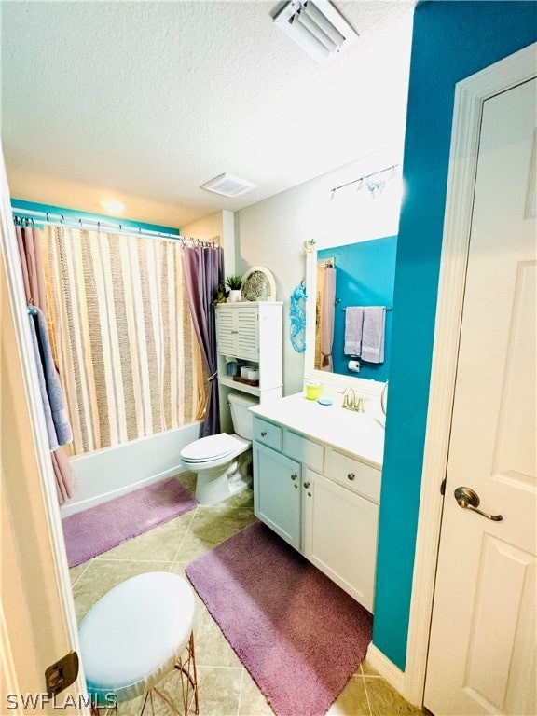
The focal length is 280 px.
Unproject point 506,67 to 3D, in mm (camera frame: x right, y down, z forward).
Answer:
(591, -720, 706)

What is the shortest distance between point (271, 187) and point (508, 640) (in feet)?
8.23

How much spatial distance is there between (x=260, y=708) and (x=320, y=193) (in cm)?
258

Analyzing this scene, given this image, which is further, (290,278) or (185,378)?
(185,378)

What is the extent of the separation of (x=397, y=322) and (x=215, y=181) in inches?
65.3

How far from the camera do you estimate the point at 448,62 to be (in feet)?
2.62

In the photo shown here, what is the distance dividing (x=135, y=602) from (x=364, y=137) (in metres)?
2.27

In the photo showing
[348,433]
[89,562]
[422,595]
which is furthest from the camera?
[89,562]

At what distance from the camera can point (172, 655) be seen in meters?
0.86

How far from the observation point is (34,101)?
1.20 metres

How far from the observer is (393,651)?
3.67 feet

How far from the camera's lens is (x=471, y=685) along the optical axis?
0.93 meters

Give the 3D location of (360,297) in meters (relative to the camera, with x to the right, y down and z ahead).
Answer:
(0.56, -0.36, 1.72)

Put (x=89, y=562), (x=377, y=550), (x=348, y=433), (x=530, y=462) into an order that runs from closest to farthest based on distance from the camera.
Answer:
(x=530, y=462) → (x=377, y=550) → (x=348, y=433) → (x=89, y=562)

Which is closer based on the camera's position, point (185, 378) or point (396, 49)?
point (396, 49)

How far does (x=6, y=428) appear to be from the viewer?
435 millimetres

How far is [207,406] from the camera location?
2.71 m

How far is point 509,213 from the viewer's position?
0.74m

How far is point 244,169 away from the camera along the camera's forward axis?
180cm

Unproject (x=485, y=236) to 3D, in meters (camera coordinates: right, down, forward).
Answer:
(0.59, -0.33, 0.78)

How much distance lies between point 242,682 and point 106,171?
2759mm

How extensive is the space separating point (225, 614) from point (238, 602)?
0.26 ft
